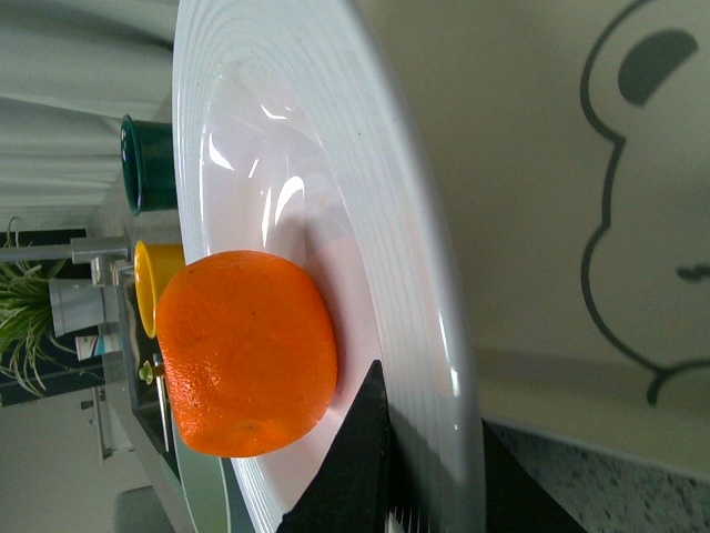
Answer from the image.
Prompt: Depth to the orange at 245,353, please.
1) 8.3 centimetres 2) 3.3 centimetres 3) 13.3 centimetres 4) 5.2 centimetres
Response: 3) 13.3 centimetres

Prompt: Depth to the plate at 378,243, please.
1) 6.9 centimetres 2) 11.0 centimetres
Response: 1) 6.9 centimetres

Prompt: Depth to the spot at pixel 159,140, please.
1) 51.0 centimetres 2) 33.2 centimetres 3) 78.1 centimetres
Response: 2) 33.2 centimetres

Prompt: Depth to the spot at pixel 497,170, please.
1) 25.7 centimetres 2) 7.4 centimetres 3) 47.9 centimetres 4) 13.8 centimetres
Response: 4) 13.8 centimetres

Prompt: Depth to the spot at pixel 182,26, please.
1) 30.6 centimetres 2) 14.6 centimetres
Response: 2) 14.6 centimetres

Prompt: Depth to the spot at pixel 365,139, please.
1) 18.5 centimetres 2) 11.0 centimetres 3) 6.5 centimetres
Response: 3) 6.5 centimetres

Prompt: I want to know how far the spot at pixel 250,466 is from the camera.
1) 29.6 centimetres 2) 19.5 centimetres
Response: 2) 19.5 centimetres

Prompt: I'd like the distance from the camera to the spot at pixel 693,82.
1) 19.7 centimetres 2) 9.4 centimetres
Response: 2) 9.4 centimetres

